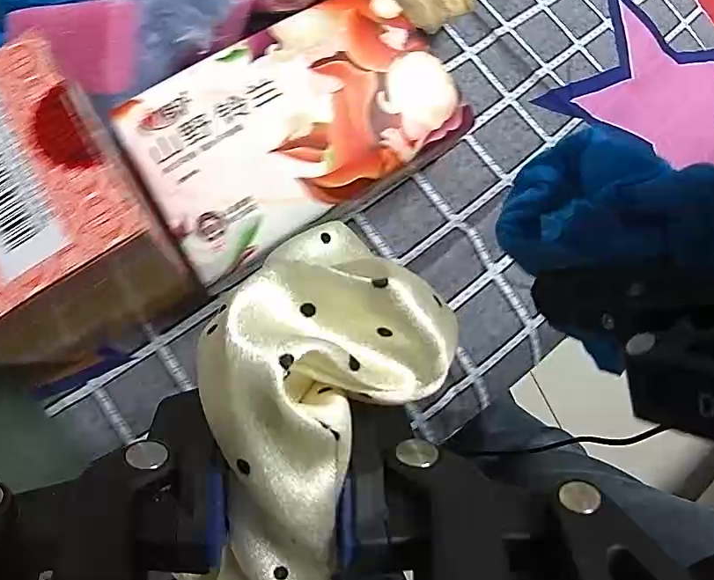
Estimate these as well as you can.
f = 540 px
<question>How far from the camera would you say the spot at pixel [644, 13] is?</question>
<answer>35.5cm.</answer>
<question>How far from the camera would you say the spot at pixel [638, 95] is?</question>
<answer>34.1cm.</answer>
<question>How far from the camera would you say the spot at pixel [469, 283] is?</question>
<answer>29.4cm.</answer>
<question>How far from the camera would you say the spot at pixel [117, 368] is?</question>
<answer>26.5cm.</answer>
